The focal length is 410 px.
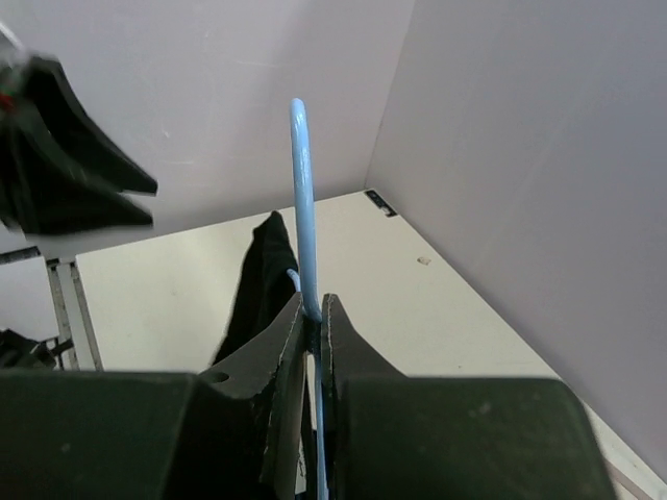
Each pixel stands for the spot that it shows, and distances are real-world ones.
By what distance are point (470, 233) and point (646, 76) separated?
1.305ft

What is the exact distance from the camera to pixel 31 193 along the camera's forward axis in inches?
10.38

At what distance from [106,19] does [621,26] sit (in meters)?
0.713

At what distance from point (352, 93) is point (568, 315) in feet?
2.012

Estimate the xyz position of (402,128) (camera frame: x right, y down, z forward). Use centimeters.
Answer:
(15.8, -29.3, 93.5)

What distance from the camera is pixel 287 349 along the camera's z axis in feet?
0.315

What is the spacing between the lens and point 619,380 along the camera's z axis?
0.676 m

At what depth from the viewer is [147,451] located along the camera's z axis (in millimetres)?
32

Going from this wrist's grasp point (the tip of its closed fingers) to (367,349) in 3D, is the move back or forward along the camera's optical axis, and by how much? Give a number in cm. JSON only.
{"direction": "back", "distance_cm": 5.6}

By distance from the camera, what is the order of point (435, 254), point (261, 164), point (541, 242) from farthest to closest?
point (435, 254)
point (261, 164)
point (541, 242)

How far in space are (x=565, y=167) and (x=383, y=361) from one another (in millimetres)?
705

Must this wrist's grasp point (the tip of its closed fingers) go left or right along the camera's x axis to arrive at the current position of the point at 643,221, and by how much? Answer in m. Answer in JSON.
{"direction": "right", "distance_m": 0.458}

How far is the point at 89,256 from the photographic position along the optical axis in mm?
752

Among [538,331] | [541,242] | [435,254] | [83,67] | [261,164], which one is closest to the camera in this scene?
[83,67]

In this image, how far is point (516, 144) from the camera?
724mm

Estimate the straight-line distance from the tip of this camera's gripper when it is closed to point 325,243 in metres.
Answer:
0.749

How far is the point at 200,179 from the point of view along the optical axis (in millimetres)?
824

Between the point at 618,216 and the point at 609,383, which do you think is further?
the point at 609,383

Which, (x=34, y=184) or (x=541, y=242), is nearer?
(x=34, y=184)

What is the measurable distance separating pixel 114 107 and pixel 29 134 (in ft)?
1.537

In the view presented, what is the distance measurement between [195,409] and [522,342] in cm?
86.4

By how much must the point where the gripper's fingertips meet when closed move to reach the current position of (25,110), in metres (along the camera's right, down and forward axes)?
(-0.186, -0.107, 0.102)

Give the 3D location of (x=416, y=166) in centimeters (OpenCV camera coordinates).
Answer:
(19.0, -20.7, 93.8)

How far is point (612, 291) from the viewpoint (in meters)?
0.651

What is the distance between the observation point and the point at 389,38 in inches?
32.68

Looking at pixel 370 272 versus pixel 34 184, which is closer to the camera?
pixel 34 184

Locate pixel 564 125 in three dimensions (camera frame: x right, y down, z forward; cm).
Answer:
(36.9, -20.9, 64.7)
